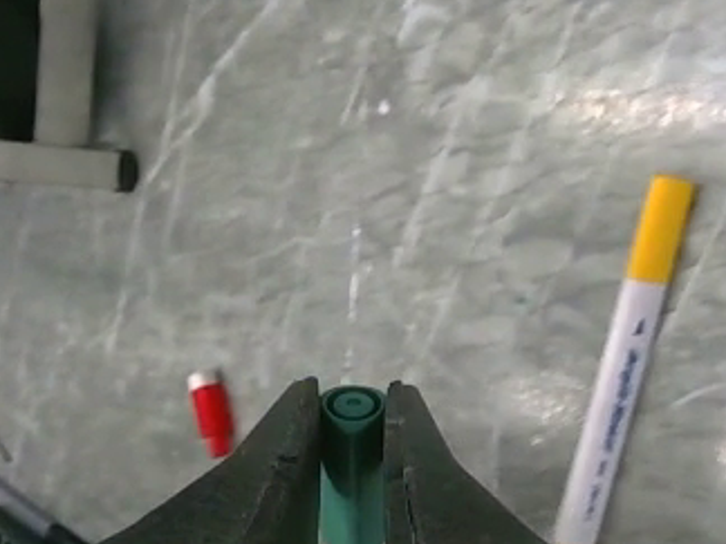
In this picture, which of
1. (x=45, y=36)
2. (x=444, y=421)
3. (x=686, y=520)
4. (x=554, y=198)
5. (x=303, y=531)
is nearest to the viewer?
(x=303, y=531)

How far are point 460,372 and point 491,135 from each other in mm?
83

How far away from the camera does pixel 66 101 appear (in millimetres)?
461

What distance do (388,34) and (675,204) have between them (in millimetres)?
138

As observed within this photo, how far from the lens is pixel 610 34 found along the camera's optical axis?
0.873 feet

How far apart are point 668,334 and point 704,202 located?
0.129 ft

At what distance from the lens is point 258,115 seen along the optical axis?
393mm

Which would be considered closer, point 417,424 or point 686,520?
point 417,424

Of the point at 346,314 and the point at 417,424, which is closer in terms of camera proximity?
the point at 417,424

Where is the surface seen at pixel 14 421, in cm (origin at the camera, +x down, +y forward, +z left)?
(10.2, 60.0, 23.6)

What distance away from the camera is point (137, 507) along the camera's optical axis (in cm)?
48.0

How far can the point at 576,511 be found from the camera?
266 millimetres

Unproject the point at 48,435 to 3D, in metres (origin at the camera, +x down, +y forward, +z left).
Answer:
(0.104, 0.561, 0.200)

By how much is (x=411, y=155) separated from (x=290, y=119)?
73mm

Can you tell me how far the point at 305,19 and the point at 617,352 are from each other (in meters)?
0.197

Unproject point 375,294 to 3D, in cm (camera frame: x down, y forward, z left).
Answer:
(0.9, 34.2, -0.5)

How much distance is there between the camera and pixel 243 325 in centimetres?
40.5

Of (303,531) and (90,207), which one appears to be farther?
(90,207)

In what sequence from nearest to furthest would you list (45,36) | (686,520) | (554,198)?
1. (686,520)
2. (554,198)
3. (45,36)

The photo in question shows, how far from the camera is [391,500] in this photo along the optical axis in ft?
0.309

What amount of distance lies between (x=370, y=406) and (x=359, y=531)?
0.024 meters

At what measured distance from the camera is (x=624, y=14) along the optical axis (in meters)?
0.263

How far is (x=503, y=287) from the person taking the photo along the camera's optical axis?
29.7cm
